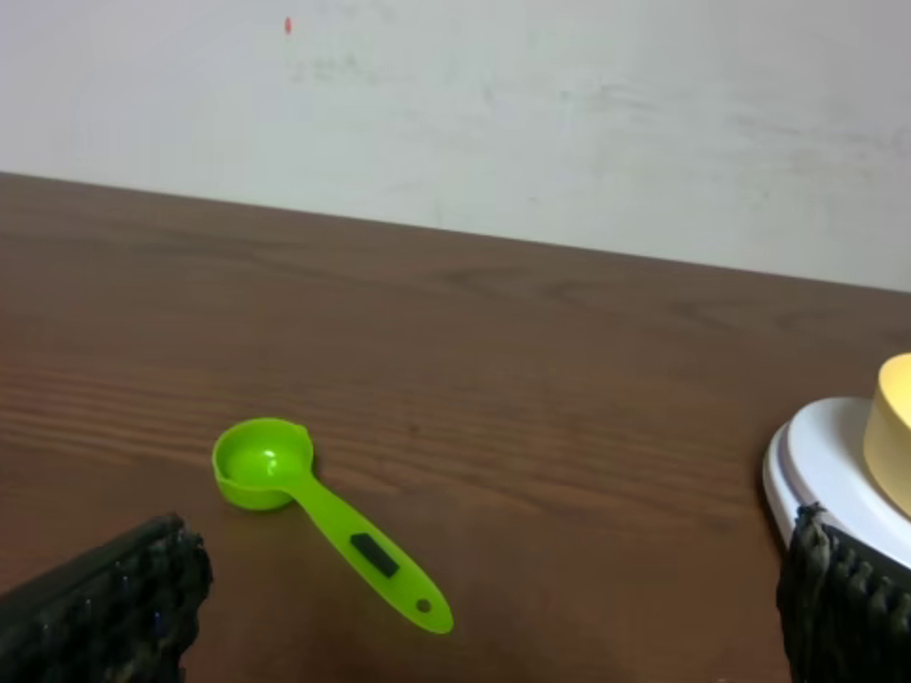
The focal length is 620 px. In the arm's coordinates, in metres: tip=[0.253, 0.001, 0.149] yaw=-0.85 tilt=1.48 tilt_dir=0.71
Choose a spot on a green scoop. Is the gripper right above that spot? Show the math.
Green scoop: pixel (316, 513)
Where the gripper would land: below the image
Gap right in the image ≈ -0.065 m
Gap up in the image ≈ 0.135 m
Image right, in the arm's axes = (cos(yaw), sin(yaw)) = (cos(-0.85), sin(-0.85)) = (0.660, -0.751)
Image up, in the arm's axes = (-sin(yaw), cos(yaw)) = (0.751, 0.660)
Move = gap right × image right + gap up × image up = -0.065 × (0.660, -0.751) + 0.135 × (0.751, 0.660) = (0.058, 0.138) m
Goal = tip + move = (0.253, 0.001) + (0.058, 0.138) = (0.311, 0.139) m
Distance to move = √(0.058² + 0.138²) = 0.150 m
Lined up (within 0.02 m)? 0.150 ≥ 0.02, so no
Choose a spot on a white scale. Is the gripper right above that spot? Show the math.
White scale: pixel (815, 471)
Where the gripper would land: below the image
Gap right in the image ≈ 0.180 m
Gap up in the image ≈ 0.170 m
Image right, in the arm's axes = (cos(yaw), sin(yaw)) = (cos(-0.85), sin(-0.85)) = (0.660, -0.751)
Image up, in the arm's axes = (-sin(yaw), cos(yaw)) = (0.751, 0.660)
Move = gap right × image right + gap up × image up = 0.180 × (0.660, -0.751) + 0.170 × (0.751, 0.660) = (0.246, -0.023) m
Goal = tip + move = (0.253, 0.001) + (0.246, -0.023) = (0.499, -0.022) m
Distance to move = √(0.246² + (-0.023)²) = 0.247 m
Lined up (within 0.02 m)? 0.247 ≥ 0.02, so no
